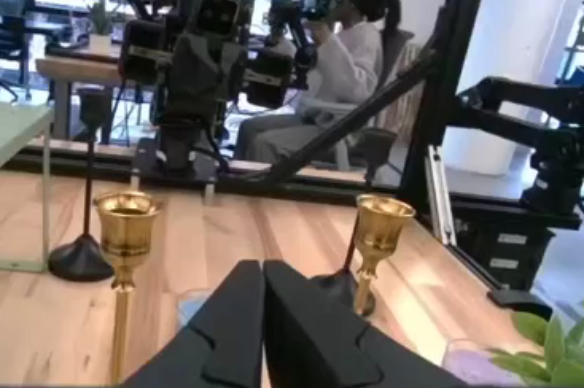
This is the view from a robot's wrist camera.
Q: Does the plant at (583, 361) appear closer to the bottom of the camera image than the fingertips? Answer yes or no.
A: Yes.
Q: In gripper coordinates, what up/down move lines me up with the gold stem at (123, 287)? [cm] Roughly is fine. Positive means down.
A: 7
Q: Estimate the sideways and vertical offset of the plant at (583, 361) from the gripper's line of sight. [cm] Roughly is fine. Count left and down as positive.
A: (-15, 9)
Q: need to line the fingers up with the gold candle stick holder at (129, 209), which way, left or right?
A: left
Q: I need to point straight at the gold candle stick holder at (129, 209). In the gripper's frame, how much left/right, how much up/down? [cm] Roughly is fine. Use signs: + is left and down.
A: (5, 3)
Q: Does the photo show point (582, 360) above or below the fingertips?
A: Below.
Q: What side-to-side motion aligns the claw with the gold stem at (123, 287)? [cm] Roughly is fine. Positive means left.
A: 6
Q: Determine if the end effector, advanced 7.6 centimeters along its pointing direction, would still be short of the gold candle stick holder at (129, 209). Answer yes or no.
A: Yes.
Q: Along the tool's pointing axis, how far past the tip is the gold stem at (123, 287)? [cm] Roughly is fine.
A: 13
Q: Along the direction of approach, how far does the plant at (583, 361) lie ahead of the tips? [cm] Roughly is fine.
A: 9
